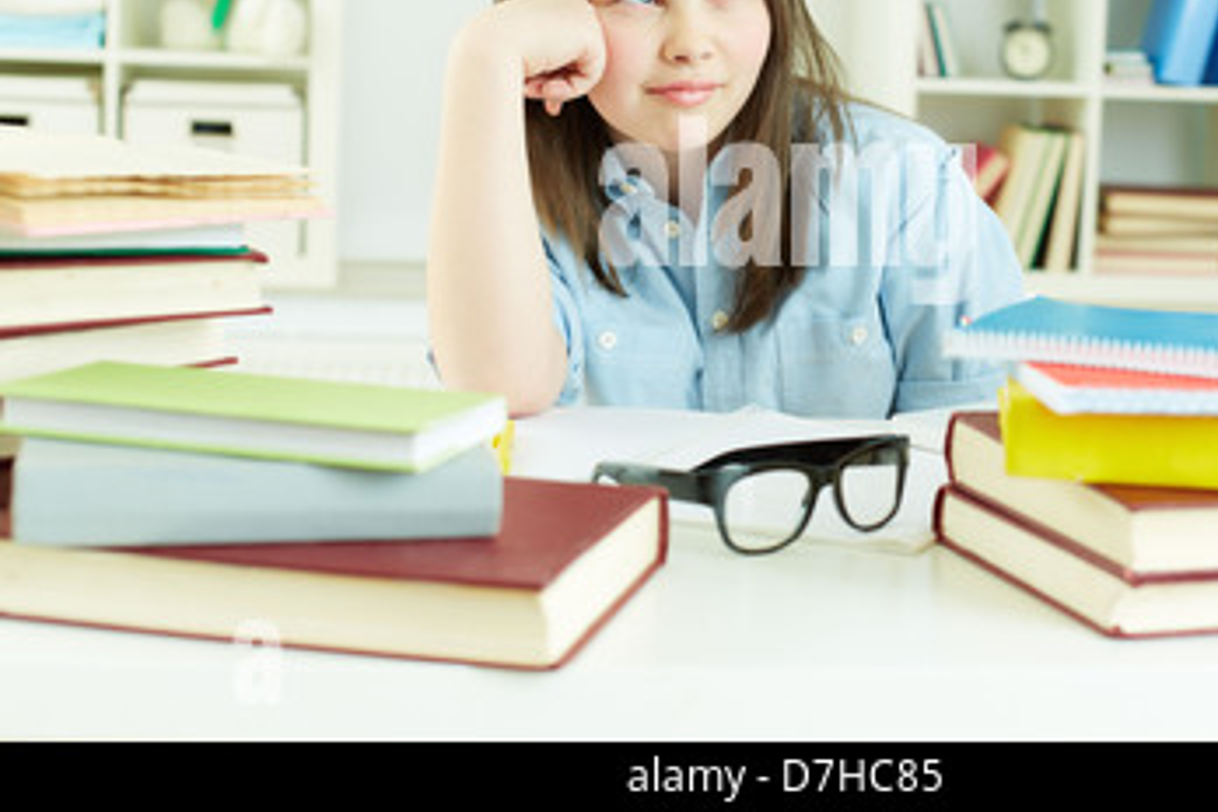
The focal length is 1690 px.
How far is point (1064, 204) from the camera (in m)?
2.879
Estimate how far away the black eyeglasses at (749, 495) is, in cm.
79.2
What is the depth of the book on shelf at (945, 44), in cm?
289.1
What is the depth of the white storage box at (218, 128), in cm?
271.3
